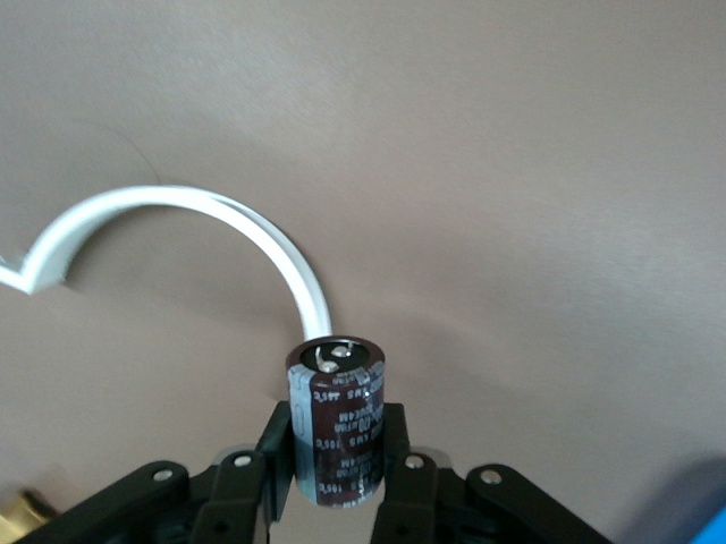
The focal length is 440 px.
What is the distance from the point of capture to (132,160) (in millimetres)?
227

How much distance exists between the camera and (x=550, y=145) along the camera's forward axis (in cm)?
21.6

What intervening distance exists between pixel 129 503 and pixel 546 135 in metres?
0.220

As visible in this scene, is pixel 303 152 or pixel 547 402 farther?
pixel 547 402

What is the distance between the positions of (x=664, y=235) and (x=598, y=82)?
0.277ft

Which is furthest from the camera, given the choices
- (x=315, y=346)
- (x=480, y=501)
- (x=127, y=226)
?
(x=127, y=226)

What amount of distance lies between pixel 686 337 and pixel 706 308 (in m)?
0.018

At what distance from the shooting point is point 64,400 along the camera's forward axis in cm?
26.3

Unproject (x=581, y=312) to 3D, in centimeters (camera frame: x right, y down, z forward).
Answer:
(11.5, 1.9, 23.5)

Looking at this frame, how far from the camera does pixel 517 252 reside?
22.9 centimetres

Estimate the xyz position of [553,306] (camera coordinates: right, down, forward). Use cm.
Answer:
(10.0, 1.6, 23.5)

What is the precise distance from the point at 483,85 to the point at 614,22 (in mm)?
64

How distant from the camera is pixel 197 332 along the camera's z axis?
0.815 feet

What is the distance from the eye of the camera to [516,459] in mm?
257

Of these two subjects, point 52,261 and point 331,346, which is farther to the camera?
point 52,261

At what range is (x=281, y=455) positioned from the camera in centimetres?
13.3

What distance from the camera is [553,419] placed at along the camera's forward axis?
0.250 m

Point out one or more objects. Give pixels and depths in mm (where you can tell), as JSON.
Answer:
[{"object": "electrolytic capacitor", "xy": [338, 417], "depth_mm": 125}, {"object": "white cable", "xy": [210, 206]}]
